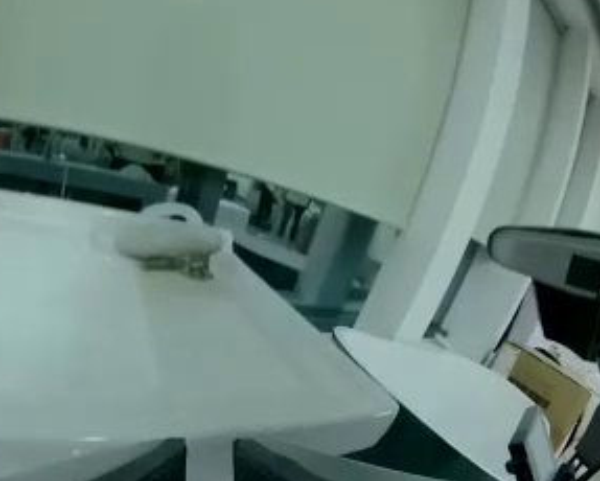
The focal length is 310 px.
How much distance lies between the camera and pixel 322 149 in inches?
37.76

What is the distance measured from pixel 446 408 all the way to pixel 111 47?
1039 millimetres

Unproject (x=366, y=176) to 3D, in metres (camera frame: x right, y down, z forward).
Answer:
(0.224, -0.211, 1.084)

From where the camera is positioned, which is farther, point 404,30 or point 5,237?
point 404,30

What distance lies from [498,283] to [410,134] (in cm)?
124.8

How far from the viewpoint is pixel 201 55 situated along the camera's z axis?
0.690m

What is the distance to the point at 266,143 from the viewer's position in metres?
0.853

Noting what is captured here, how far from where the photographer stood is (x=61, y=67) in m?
0.523

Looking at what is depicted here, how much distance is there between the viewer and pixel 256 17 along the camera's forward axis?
0.734 meters

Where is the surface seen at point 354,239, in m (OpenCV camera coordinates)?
(0.264, -0.007, 1.583)

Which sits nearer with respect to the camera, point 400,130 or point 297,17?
point 297,17

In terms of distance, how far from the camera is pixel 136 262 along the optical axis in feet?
1.478

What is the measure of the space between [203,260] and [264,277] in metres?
1.143

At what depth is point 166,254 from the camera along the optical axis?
46.8 cm

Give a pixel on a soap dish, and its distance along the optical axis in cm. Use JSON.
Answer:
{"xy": [166, 239], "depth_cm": 46.4}

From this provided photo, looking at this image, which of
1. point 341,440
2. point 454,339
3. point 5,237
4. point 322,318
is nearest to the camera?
point 341,440

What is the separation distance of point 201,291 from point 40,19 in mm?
687

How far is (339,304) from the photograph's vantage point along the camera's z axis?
167.9 cm
